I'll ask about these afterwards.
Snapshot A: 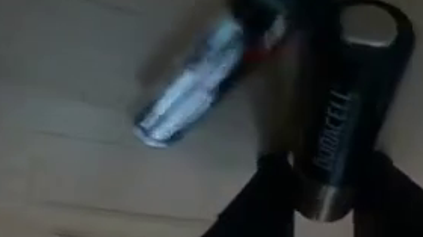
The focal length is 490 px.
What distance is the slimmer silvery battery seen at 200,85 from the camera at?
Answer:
approximately 3 inches
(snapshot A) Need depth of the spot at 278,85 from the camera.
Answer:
approximately 3 inches
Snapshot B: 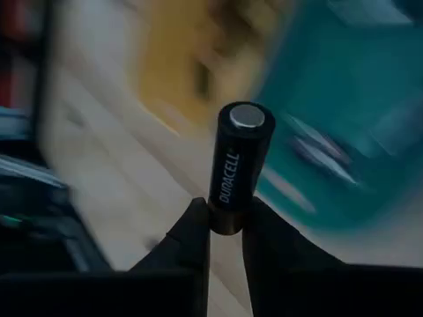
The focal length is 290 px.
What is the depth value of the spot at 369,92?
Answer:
approximately 7 inches
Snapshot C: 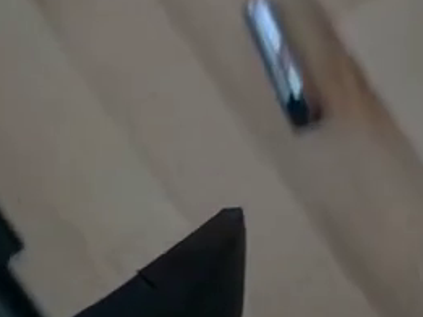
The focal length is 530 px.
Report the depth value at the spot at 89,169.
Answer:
approximately 9 inches
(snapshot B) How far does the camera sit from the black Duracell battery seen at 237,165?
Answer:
approximately 3 inches
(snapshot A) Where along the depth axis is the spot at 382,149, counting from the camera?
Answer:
approximately 4 inches
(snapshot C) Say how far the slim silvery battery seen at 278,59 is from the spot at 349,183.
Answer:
approximately 2 inches
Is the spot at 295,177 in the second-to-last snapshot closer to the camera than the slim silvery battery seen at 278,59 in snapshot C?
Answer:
nope
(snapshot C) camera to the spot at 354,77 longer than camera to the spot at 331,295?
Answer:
nope
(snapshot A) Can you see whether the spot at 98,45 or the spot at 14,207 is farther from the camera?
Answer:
the spot at 14,207
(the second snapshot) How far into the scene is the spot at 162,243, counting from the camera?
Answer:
approximately 3 inches
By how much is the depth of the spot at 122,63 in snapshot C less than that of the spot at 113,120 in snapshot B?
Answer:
7 inches
